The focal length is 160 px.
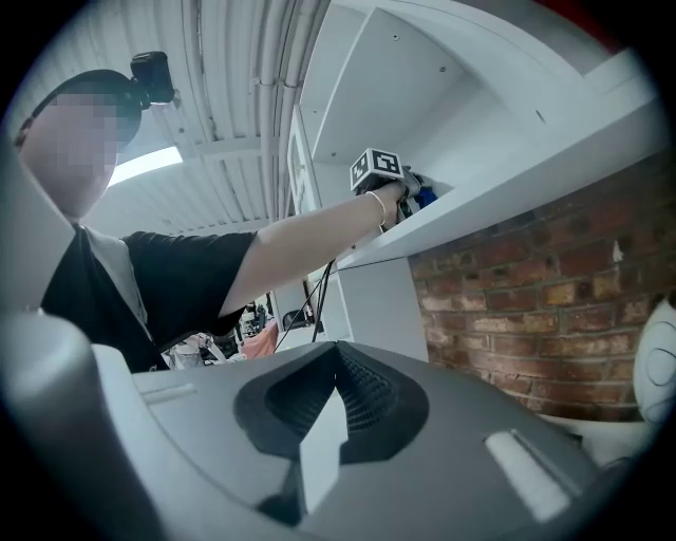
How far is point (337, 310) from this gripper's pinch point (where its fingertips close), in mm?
531

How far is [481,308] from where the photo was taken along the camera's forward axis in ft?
1.07

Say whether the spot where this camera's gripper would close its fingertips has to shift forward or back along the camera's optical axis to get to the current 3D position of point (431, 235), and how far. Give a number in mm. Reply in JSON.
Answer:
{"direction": "forward", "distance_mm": 95}

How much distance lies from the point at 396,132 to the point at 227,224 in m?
3.57

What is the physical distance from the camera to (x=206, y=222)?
2.54 meters

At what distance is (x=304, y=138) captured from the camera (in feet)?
1.37

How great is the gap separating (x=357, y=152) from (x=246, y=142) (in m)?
1.67

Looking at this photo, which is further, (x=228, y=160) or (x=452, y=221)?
(x=228, y=160)

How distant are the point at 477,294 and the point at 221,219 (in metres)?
3.64

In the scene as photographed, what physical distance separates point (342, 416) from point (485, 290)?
607 mm

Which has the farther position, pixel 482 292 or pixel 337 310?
pixel 337 310

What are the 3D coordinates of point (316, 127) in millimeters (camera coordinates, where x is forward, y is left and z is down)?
(442, 75, -483)

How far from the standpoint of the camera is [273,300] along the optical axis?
251.4 centimetres

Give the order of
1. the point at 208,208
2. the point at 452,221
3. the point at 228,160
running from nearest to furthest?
the point at 452,221
the point at 228,160
the point at 208,208

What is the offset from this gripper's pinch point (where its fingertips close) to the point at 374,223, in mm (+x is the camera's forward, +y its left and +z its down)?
(159, -69, -130)

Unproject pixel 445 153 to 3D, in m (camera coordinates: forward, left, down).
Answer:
(0.286, -0.250, -0.268)

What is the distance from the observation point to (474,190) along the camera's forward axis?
0.09m

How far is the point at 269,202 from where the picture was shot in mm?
2001

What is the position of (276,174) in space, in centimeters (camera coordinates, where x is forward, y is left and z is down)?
(173.5, 76.4, -114.7)

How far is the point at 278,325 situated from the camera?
7.897 ft

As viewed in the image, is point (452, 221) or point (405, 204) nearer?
point (452, 221)

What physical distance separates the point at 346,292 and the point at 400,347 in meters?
0.22

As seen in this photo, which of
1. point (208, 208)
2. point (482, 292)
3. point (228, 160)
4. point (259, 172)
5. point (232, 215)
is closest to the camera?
point (482, 292)

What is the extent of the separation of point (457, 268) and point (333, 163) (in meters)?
0.47

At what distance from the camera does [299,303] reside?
8.538ft

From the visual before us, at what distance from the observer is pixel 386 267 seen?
42.0 cm

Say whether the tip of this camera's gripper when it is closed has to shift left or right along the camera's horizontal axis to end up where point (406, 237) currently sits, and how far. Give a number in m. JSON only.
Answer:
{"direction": "right", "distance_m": 0.087}
